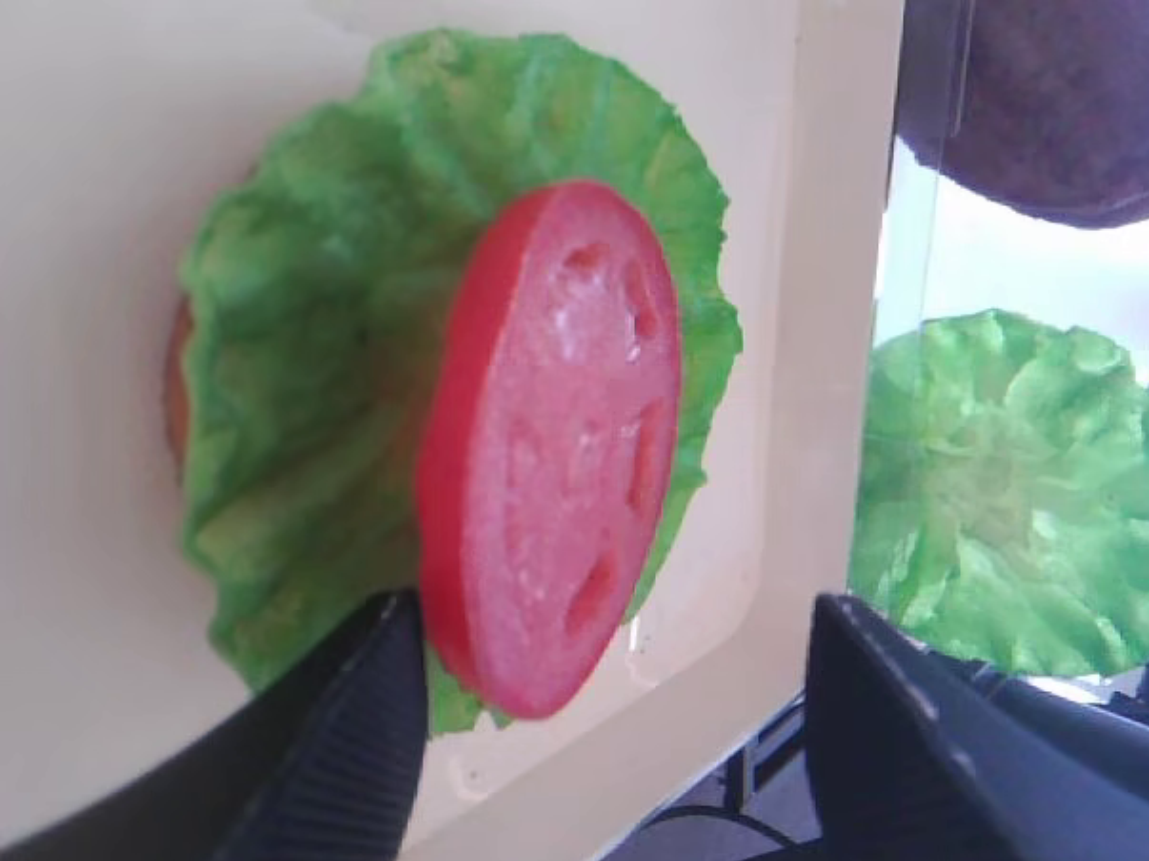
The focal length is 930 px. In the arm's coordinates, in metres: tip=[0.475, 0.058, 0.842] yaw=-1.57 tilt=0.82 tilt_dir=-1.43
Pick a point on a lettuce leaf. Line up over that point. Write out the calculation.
Lettuce leaf: pixel (1039, 509)
Spot straight below the gripper: (536, 594)
Gap right in the image ≈ 0.205 m
Gap up in the image ≈ -0.045 m (as if seen from straight overhead; perspective puts the point's pixel above the landing spot)
Image right, in the arm's axes = (cos(yaw), sin(yaw)) = (cos(-1.57), sin(-1.57)) = (0.001, -1.000)
Image up, in the arm's axes = (-sin(yaw), cos(yaw)) = (1.000, 0.001)
Move = gap right × image right + gap up × image up = 0.205 × (0.001, -1.000) + (-0.045) × (1.000, 0.001) = (-0.045, -0.205) m
Target = tip + move = (0.475, 0.058) + (-0.045, -0.205) = (0.430, -0.147) m
Length of the move = √((-0.045)² + (-0.205)²) = 0.210 m
Lined up before the move (within 0.02 m)? 0.210 ≥ 0.02, so no
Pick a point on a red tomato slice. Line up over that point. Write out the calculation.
Red tomato slice: pixel (553, 423)
Spot straight below the gripper: (536, 594)
Gap right in the image ≈ 0.005 m
Gap up in the image ≈ 0.023 m
Image right, in the arm's axes = (cos(yaw), sin(yaw)) = (cos(-1.57), sin(-1.57)) = (0.001, -1.000)
Image up, in the arm's axes = (-sin(yaw), cos(yaw)) = (1.000, 0.001)
Move = gap right × image right + gap up × image up = 0.005 × (0.001, -1.000) + 0.023 × (1.000, 0.001) = (0.023, -0.005) m
Target = tip + move = (0.475, 0.058) + (0.023, -0.005) = (0.498, 0.053) m
Length of the move = √(0.023² + (-0.005)²) = 0.024 m
Lined up before the move (within 0.02 m)? 0.024 ≥ 0.02, so no
